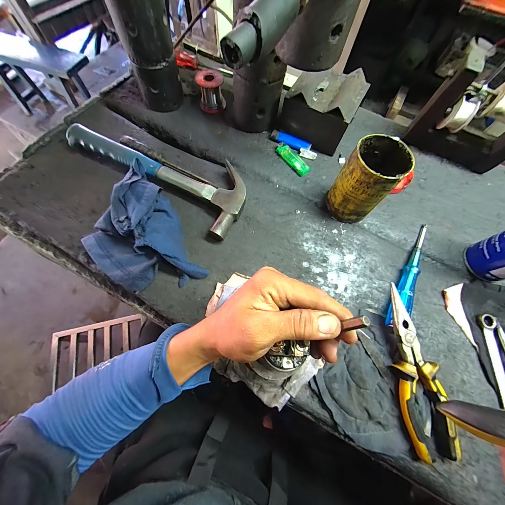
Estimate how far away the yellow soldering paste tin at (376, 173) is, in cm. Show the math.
Edges: (329, 213), (401, 140)
Actual size ≈ 15.7 cm
Apparent size = √((401 - 329)² + (213 - 140)²) = 103 px
Focal length ≈ 220 px
Depth = focal length · actual size / apparent size = 220 · 15.7 / 103 = 33.5 cm
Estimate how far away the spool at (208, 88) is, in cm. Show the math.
Edges: (207, 69), (214, 113)
Actual size ≈ 9.1 cm
Apparent size = √((214 - 207)² + (113 - 69)²) = 45 px
Depth = focal length · actual size / apparent size = 220 · 9.1 / 45 = 44.5 cm
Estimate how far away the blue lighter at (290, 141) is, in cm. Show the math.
Edges: (271, 133), (309, 149)
Actual size ≈ 8.0 cm
Apparent size = √((309 - 271)² + (149 - 133)²) = 41 px
Depth = focal length · actual size / apparent size = 220 · 8.0 / 41 = 42.9 cm
